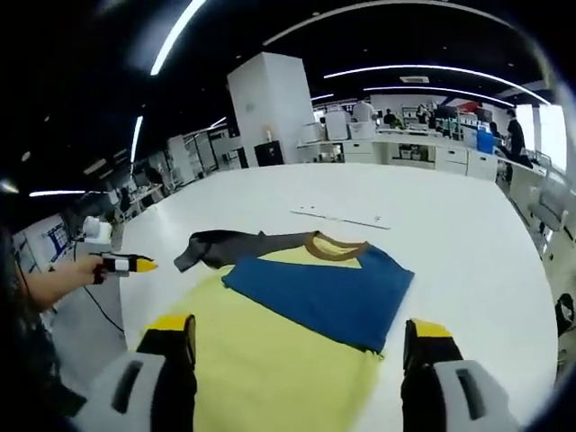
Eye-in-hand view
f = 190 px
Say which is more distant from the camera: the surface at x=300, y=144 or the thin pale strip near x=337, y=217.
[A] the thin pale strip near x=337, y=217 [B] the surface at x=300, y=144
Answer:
B
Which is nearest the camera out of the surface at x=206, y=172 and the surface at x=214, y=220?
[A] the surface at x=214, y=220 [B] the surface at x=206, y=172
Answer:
A
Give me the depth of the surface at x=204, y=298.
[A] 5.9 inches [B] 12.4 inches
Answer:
B
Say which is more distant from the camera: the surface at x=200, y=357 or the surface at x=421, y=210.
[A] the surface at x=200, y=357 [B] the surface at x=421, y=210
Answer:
B
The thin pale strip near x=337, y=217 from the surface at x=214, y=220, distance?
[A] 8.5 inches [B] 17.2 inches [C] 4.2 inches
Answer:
B
